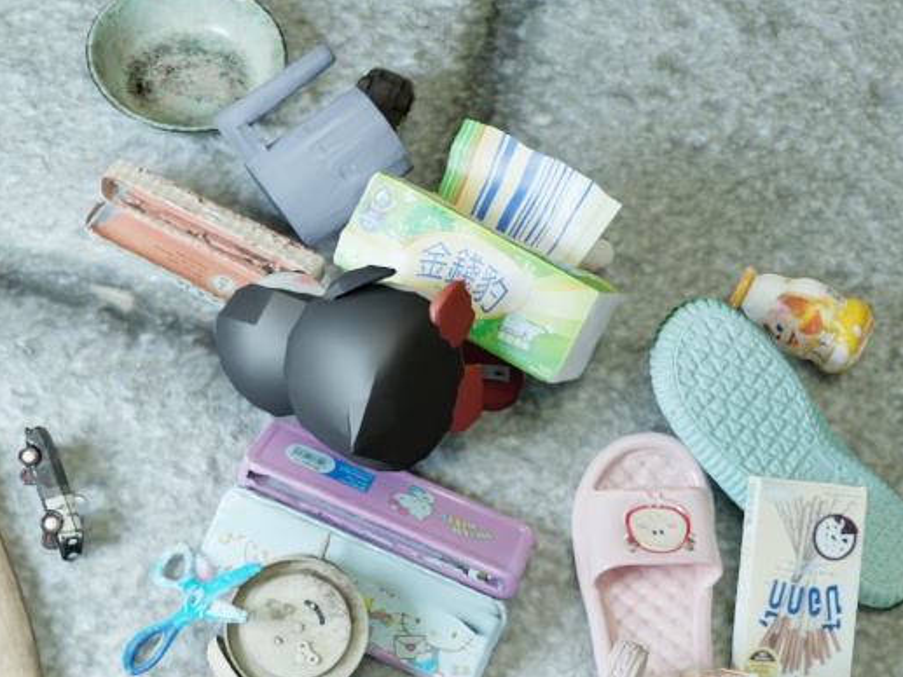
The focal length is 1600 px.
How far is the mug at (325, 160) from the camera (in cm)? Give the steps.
Edges: (263, 192), (407, 79)
True size: about 13.9 cm
Apparent size = sqrt((407 - 263)^2 + (192 - 79)^2) = 183 px
Distance = focal length * true size / apparent size = 1600 * 13.9 / 183 = 121.5 cm
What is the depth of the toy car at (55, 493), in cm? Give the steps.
Edges: (30, 427), (74, 559)
True size: about 9.6 cm
Apparent size = sqrt((74 - 30)^2 + (559 - 427)^2) = 139 px
Distance = focal length * true size / apparent size = 1600 * 9.6 / 139 = 110.5 cm
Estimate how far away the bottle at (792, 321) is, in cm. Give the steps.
Edges: (735, 285), (864, 348)
True size: about 11.2 cm
Apparent size = sqrt((864 - 735)^2 + (348 - 285)^2) = 144 px
Distance = focal length * true size / apparent size = 1600 * 11.2 / 144 = 124.4 cm
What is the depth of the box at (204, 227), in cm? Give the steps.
Edges: (101, 178), (318, 283)
True size: about 18.1 cm
Apparent size = sqrt((318 - 101)^2 + (283 - 178)^2) = 241 px
Distance = focal length * true size / apparent size = 1600 * 18.1 / 241 = 120.2 cm
